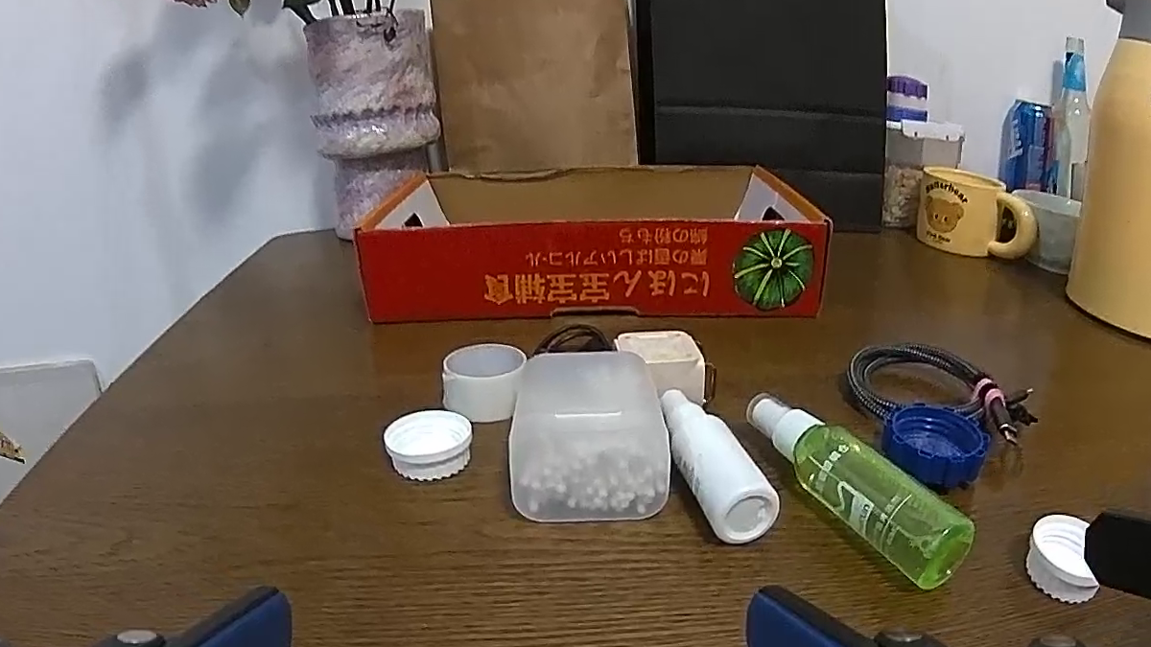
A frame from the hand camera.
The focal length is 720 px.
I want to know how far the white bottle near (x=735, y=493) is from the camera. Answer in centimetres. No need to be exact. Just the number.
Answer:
27
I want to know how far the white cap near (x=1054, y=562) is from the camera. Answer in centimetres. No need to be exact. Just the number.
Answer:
22
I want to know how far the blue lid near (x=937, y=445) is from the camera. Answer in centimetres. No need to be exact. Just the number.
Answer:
31
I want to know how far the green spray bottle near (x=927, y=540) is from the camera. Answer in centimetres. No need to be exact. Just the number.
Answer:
23
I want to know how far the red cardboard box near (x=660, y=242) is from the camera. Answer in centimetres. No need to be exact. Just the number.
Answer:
47
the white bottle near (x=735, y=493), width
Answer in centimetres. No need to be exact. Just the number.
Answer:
3
